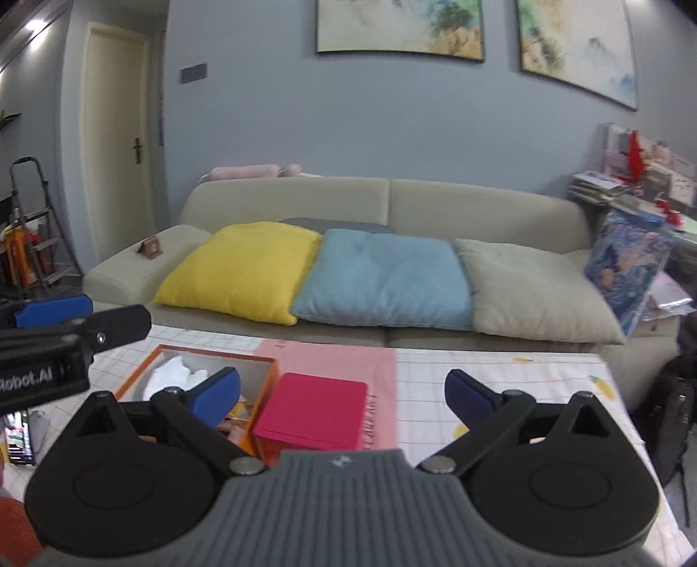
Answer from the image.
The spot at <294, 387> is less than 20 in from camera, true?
Yes.
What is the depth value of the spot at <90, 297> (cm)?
90.8 cm.
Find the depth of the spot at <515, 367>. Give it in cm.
60.8 cm.
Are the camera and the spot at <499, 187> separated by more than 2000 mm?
No.
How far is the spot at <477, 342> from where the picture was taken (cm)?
72.5 cm.
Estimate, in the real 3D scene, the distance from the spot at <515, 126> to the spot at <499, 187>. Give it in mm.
332 mm.
